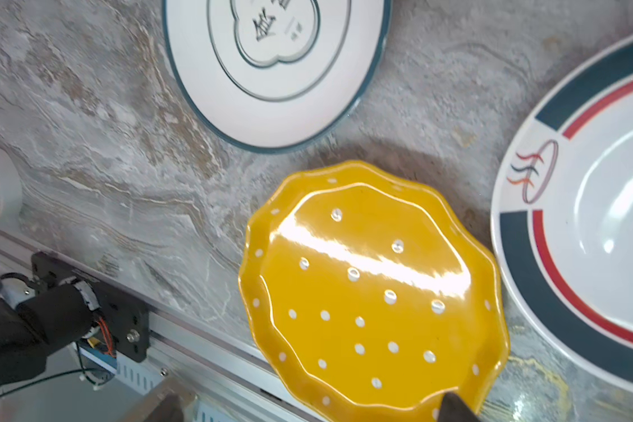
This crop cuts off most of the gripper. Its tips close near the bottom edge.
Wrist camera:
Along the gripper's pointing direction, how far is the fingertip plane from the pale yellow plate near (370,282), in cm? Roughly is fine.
16 cm

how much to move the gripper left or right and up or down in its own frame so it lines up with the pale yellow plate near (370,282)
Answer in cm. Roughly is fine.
right by 5 cm / down by 9 cm

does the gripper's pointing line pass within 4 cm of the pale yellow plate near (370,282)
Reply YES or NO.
NO

